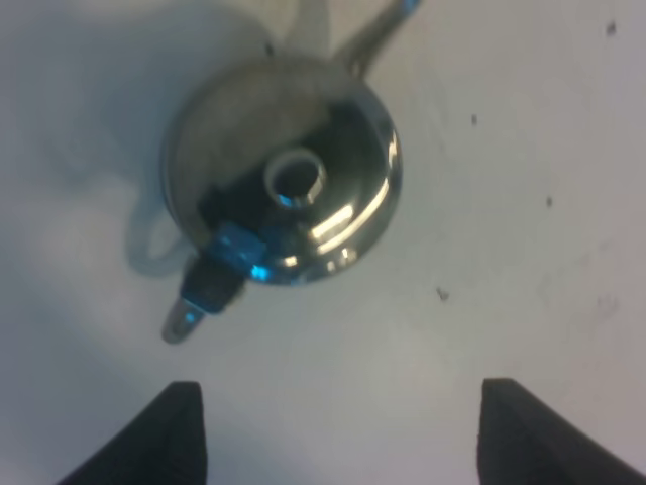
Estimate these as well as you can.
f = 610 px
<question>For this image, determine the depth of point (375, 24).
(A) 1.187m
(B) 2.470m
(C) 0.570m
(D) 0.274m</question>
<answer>(D)</answer>
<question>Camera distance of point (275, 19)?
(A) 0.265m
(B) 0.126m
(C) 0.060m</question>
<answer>(A)</answer>
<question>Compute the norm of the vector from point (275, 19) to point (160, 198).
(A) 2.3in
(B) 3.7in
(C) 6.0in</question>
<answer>(B)</answer>
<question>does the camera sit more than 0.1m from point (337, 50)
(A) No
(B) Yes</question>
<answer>(B)</answer>
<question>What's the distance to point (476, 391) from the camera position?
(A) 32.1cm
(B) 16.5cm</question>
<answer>(A)</answer>
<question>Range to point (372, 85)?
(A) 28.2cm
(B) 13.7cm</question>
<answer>(A)</answer>
